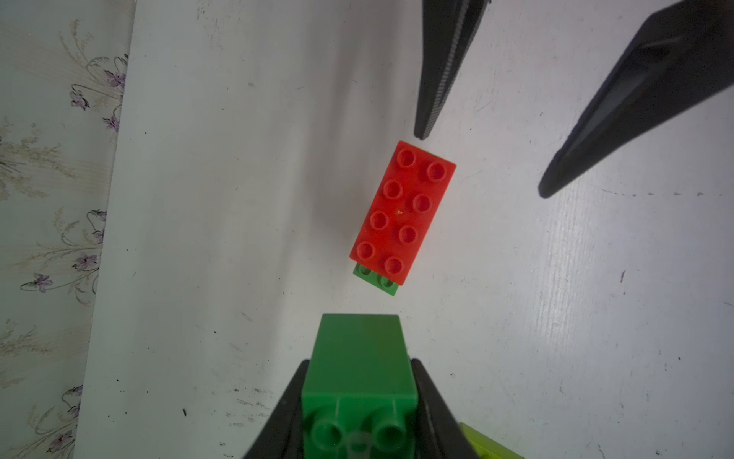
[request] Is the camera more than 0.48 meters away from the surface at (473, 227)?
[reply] No
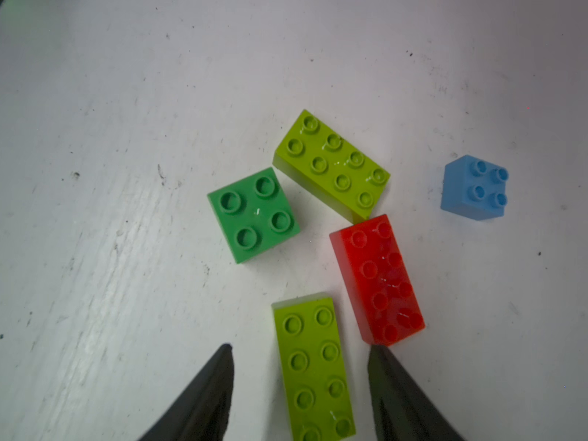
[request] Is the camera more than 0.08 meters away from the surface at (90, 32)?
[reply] Yes
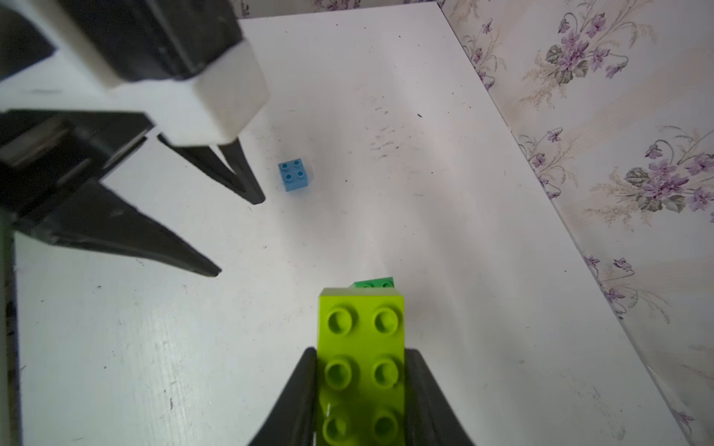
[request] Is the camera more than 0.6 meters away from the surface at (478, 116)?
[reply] No
